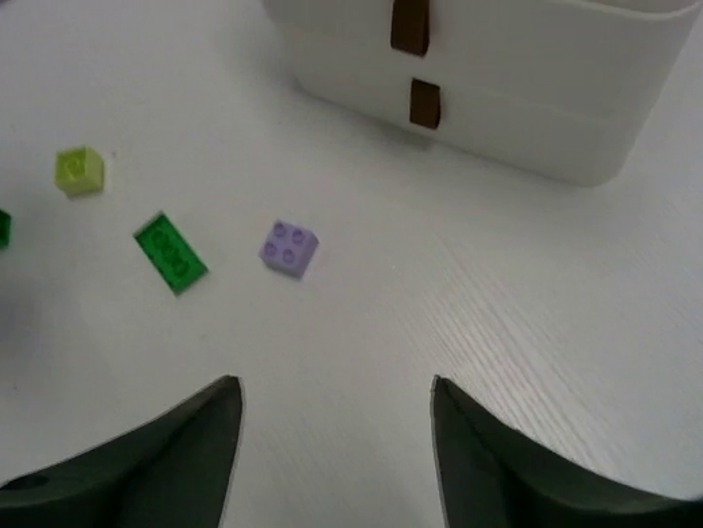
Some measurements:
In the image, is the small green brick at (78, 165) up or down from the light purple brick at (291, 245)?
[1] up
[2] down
[1] up

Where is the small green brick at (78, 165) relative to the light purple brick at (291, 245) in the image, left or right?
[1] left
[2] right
[1] left

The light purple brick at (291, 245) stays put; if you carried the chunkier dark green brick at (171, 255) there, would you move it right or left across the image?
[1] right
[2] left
[1] right

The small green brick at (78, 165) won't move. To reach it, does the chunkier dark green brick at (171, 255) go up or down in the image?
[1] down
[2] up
[2] up

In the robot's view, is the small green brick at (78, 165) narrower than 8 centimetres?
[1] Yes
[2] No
[1] Yes

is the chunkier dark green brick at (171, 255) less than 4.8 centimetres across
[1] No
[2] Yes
[2] Yes

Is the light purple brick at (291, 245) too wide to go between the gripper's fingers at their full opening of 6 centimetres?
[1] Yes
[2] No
[2] No

